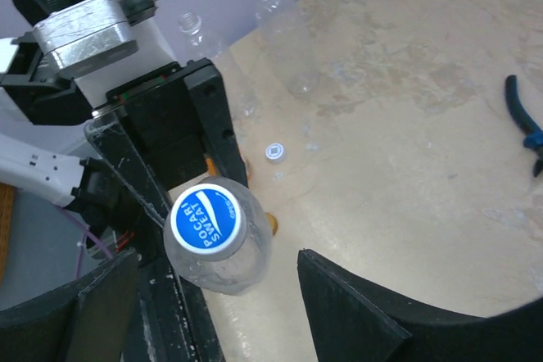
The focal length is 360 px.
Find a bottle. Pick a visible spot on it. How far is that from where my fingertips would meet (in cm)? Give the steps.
Where the fingertips would meet: pixel (217, 257), depth: about 14.6 cm
Bottle: pixel (285, 33), depth: about 50.9 cm
Forward = object depth - fingertip depth = 50.9 - 14.6 = 36.3 cm
Right of the fingertips: about 9.2 cm
Down from the fingertips: about -23.1 cm
Straight-line distance = sqrt(forward^2 + right^2 + down^2) = sqrt(36.3^2 + 9.2^2 + (-23.1)^2) = 44.0 cm
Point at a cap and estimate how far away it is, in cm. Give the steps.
Location: (205, 210)
Edges: (202, 183), (211, 260)
Apparent size = sqrt((211 - 202)^2 + (260 - 183)^2) = 78 px
Real size: about 3.1 cm
Depth = focal length * real size / apparent size = 360 * 3.1 / 78 = 14.3 cm
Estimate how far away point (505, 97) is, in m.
0.458
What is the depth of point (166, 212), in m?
0.233
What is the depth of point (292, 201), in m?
0.526
